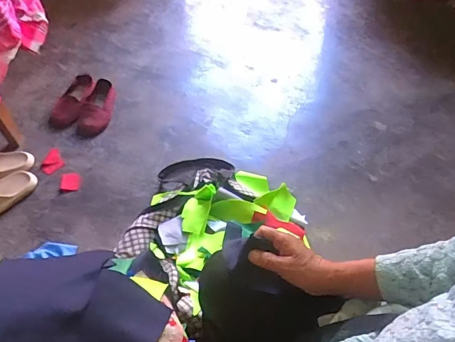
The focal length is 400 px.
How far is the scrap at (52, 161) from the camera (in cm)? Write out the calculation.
Edge pixels: (59, 151), (40, 170)
Real span ~ 8.0 cm
Span in the image = sqrt((59 - 40)**2 + (170 - 151)**2) = 27 px
Distance from the camera = focal length * real span / span in the image = 400 * 8.0 / 27 = 118.5 cm
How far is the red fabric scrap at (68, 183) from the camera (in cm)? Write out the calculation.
Edge pixels: (60, 182), (81, 182)
Real span ~ 5.9 cm
Span in the image = 81 - 60 = 21 px
Distance from the camera = focal length * real span / span in the image = 400 * 5.9 / 21 = 112.4 cm
